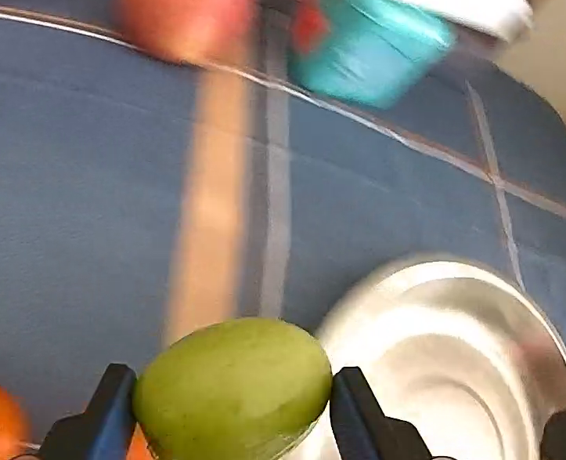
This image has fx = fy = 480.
Q: Need depth of the surface at (x=272, y=137) from the camera. I need it in centimeters.
A: around 26.1 cm
Q: In this picture, how far from the camera is the surface at (x=32, y=382)? I need it in centimeters.
A: around 16.0 cm
Q: Give me the difference in range between the surface at (x=339, y=98) and the surface at (x=507, y=421), the first being farther. I need it in centimeters.
A: around 5.1 cm
